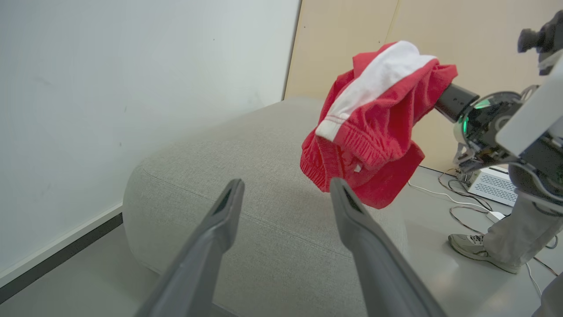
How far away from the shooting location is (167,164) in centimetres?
40.8

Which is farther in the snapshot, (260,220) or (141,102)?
(141,102)

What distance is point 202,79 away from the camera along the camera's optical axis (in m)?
0.804

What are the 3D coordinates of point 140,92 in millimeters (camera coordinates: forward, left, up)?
(592, 400, 216)

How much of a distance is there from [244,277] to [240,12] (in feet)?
3.230

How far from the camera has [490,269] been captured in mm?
782

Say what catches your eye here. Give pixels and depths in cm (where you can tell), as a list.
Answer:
- clothing [374,127]
- white box [491,187]: 125.6 cm
- seat [246,175]

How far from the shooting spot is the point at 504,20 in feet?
3.394

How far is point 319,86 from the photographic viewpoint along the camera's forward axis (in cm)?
150.5

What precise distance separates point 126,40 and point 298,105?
0.574 m

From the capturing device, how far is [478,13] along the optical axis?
41.86 inches

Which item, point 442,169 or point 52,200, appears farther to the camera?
point 442,169

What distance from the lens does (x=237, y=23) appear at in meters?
0.871

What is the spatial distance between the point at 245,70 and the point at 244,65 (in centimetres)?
2.7

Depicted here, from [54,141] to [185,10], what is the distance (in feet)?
1.668

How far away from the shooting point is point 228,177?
392 millimetres

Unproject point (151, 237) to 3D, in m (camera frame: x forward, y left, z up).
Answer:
(0.403, 0.252, -0.133)

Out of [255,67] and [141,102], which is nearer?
[141,102]
